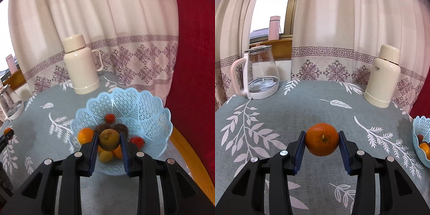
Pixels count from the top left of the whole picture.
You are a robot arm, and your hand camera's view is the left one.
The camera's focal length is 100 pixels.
[INFO] nearer item, the basket at (143, 106) vs the brownish-green round fruit at (109, 140): the brownish-green round fruit
[INFO] depth of the yellow fruit at (106, 156): 6 in
[INFO] the point at (46, 88) to the point at (36, 41) depth separation: 8 in
